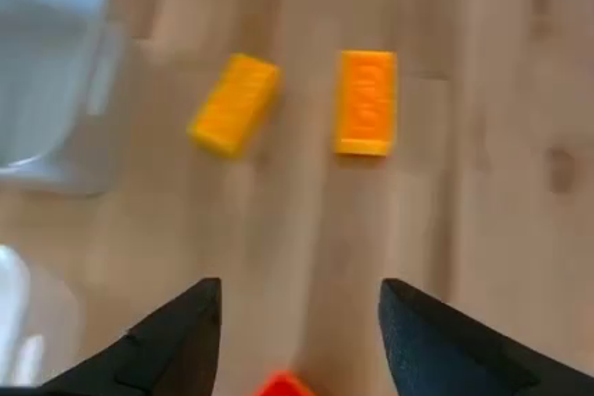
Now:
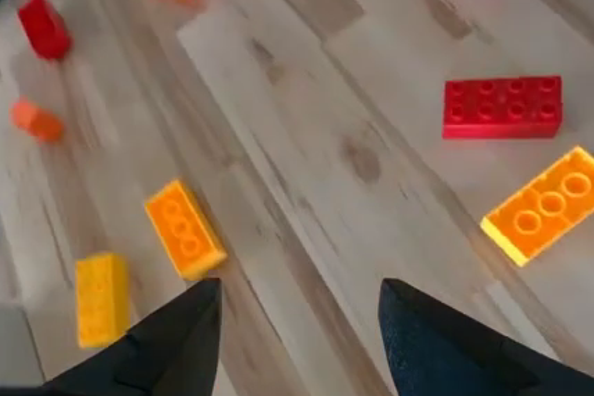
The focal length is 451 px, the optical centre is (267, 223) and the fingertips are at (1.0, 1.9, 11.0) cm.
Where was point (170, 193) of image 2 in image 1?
[376, 60]
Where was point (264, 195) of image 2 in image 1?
[452, 132]
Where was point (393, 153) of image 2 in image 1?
out of view
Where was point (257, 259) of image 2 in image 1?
[409, 177]
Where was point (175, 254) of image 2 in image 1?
[343, 118]
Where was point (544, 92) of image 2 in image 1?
out of view
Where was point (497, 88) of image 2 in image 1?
out of view
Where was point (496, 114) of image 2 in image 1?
out of view
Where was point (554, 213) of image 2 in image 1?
out of view
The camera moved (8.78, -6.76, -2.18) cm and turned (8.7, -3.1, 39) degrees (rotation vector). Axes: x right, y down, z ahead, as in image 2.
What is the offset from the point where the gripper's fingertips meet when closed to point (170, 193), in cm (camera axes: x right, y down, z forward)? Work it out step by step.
In image 1: (376, 60)
Lens distortion: small
Without the rotation = (376, 60) rotated by (-8.7, 3.1, -39) degrees = (294, 90)
Disparity in x = 294 − 170 = 124 px
Pixels from centre = 294 − 267 = 27 px
Depth = (focal length × move right − pixels from centre × move ahead) ÷ disparity = (451 × 8.78 − 27 × (-2.18)) ÷ 124 = (3959.78 − (-58.86)) ÷ 124 = 4018.64 ÷ 124 = 32.4 cm
Right of the camera = (x − centre x) × depth ÷ focal length = (170 − 267) × 32.4 ÷ 451 = -7.0 cm
Down from the camera = (y − centre y) × depth ÷ focal length = (193 − 223) × 32.4 ÷ 451 = -2.2 cm
Offset = (right, down, depth) − fingertips = (-7.0, -2.2, 32.4) − (1.0, 1.9, 11.0) = (-8.0, -4.1, 21.4) cm
Between the fingers? no
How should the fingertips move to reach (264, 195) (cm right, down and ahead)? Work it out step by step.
In image 1: (452, 132)
Lens distortion: small
Without the rotation = (452, 132) rotated by (-8.7, 3.1, -39) degrees = (396, 94)
Disparity in x = 396 − 264 = 132 px
Pixels from centre = 396 − 267 = 129 px
Depth = (focal length × move right − pixels from centre × move ahead) ÷ disparity = (451 × 8.78 − 129 × (-2.18)) ÷ 132 = (3959.78 − (-281.22)) ÷ 132 = 4241 ÷ 132 = 32.1 cm
Right of the camera = (x − centre x) × depth ÷ focal length = (264 − 267) × 32.1 ÷ 451 = -0.2 cm
Down from the camera = (y − centre y) × depth ÷ focal length = (195 − 223) × 32.1 ÷ 451 = -2.0 cm
Offset = (right, down, depth) − fingertips = (-0.2, -2.0, 32.1) − (1.0, 1.9, 11.0) = (-1.2, -3.9, 21.1) cm
Between the fingers? no
